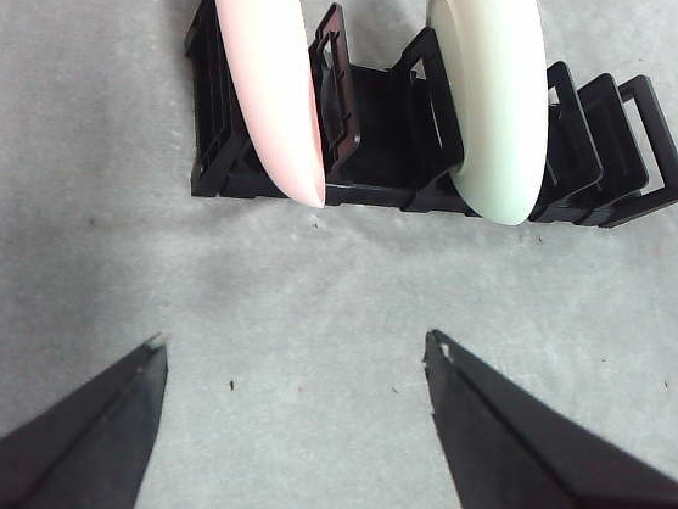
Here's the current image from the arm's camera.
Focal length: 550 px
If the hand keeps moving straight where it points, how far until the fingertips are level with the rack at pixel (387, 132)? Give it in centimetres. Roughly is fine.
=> 32 centimetres
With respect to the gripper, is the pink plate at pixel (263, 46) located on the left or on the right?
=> left
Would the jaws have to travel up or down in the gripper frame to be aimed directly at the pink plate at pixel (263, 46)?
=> up
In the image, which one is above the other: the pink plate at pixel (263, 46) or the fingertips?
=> the pink plate at pixel (263, 46)
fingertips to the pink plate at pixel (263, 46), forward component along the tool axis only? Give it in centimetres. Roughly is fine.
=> 15 centimetres
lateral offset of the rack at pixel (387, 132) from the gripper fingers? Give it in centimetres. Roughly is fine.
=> right: 7 centimetres
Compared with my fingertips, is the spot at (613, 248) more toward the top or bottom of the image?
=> top
